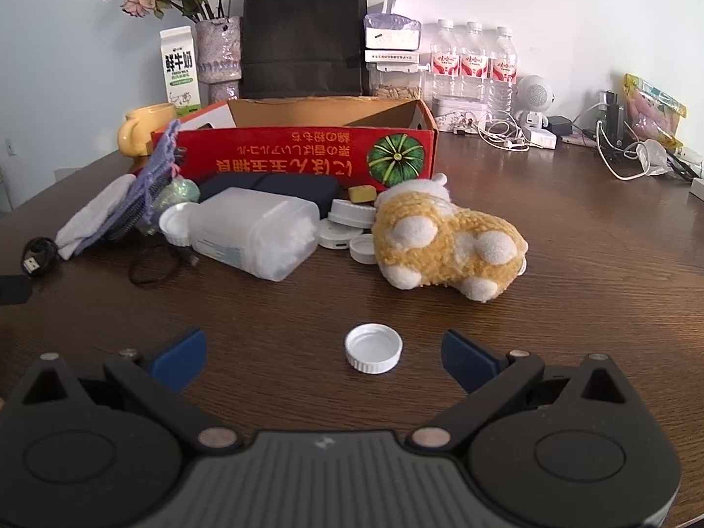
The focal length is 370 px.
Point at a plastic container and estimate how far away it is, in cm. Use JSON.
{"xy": [258, 233], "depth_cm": 23.6}
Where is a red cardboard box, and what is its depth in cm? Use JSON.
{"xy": [380, 142], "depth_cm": 35.1}
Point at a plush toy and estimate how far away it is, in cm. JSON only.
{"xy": [427, 239], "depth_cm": 21.0}
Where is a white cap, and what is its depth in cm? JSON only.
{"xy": [373, 345], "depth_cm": 19.1}
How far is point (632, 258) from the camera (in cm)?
25.9
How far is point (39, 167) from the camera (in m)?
1.16
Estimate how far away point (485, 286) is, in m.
0.21
